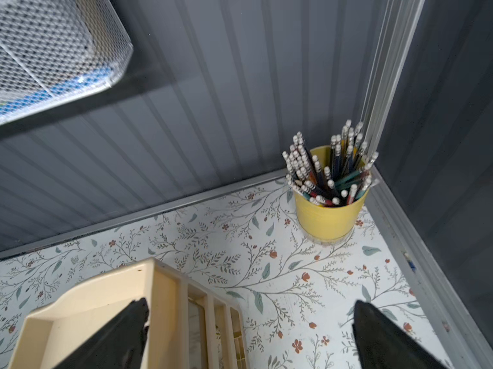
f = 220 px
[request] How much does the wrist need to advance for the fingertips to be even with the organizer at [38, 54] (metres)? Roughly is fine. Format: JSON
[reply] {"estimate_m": 0.18}
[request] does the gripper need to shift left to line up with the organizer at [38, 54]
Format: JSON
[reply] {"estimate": true}
